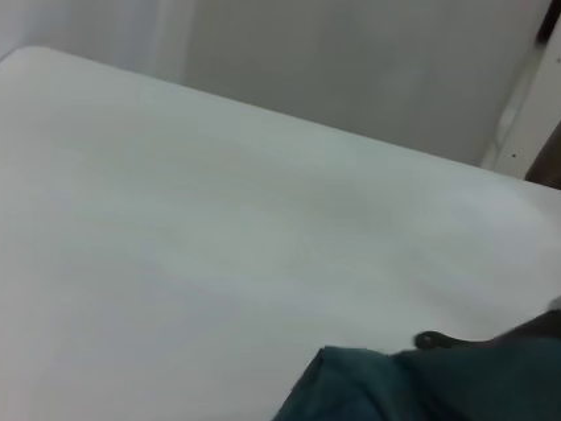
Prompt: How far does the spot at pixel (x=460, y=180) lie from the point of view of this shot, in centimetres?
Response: 76.8

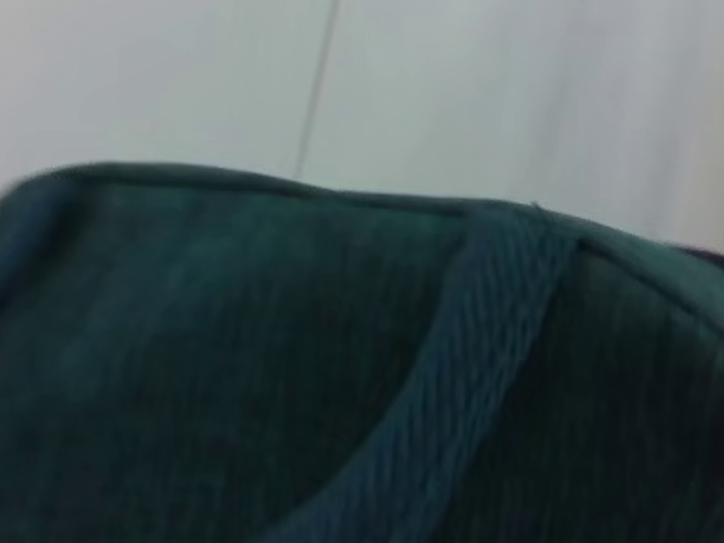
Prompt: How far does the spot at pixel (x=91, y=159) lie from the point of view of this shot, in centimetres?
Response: 59.3

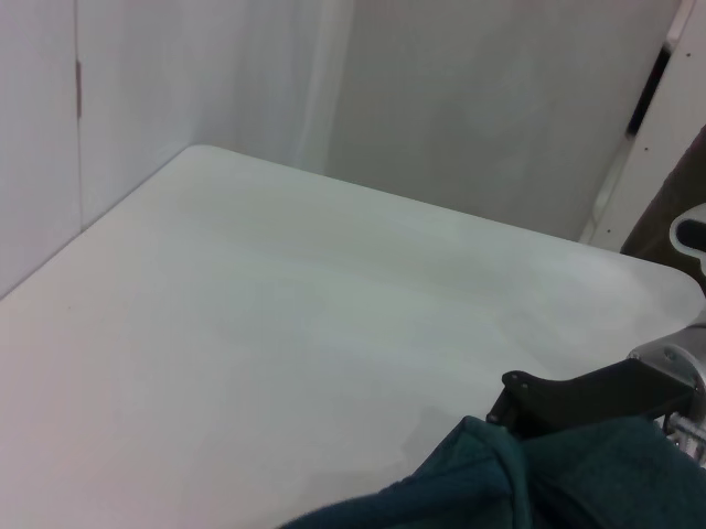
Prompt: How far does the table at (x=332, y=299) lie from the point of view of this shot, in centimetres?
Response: 57.8

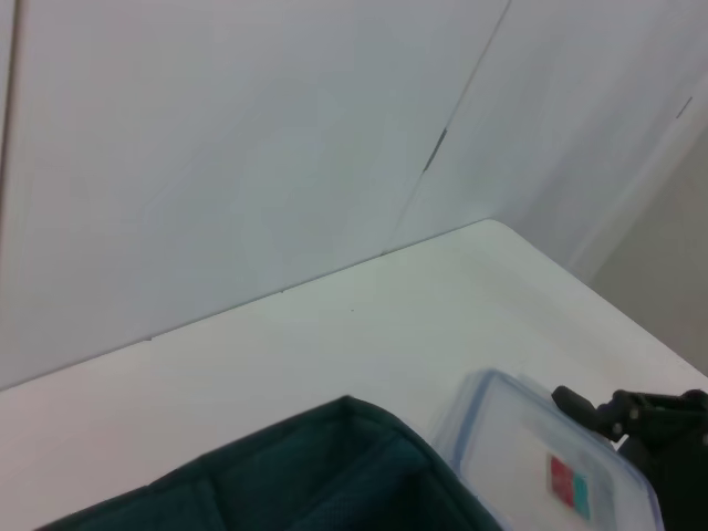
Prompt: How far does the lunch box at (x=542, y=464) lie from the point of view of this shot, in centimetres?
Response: 54.6

